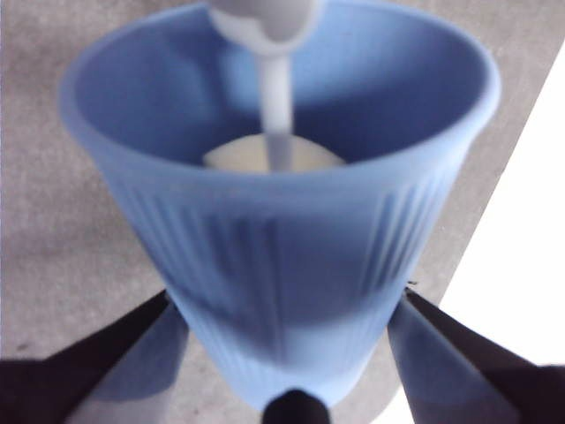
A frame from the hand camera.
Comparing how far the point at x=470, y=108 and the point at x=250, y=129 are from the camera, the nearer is the point at x=470, y=108.
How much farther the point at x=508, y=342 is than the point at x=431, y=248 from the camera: 11.8 centimeters.
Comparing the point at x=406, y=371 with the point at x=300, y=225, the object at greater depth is the point at x=406, y=371.
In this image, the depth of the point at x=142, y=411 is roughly 9.5 centimeters.
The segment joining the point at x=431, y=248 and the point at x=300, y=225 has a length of 51.6 centimeters.
